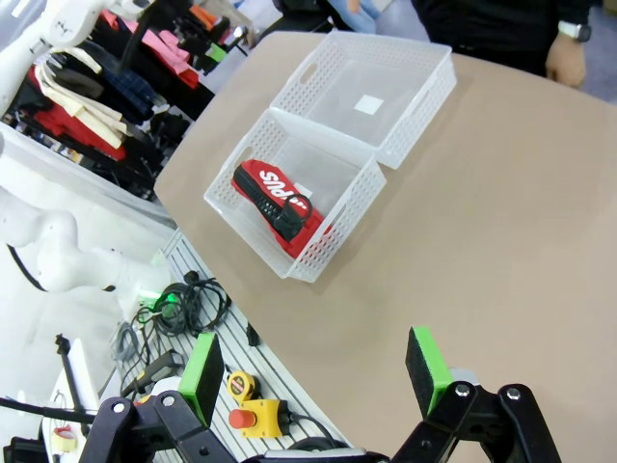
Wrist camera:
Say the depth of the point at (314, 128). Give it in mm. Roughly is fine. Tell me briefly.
The point at (314, 128) sits about 556 mm away.

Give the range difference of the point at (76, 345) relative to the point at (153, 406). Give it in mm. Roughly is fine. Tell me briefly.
Around 932 mm deeper.

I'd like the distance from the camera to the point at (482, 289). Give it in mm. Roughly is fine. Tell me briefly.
About 386 mm.

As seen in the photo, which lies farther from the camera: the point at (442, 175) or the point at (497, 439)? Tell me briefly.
The point at (442, 175) is deeper.

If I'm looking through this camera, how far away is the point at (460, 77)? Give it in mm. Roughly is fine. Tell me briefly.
It's 509 mm away.

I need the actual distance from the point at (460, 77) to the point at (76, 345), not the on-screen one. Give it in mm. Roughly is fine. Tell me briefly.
About 1364 mm.

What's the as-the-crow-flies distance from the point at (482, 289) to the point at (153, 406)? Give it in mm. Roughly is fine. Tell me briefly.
It comes to 391 mm.

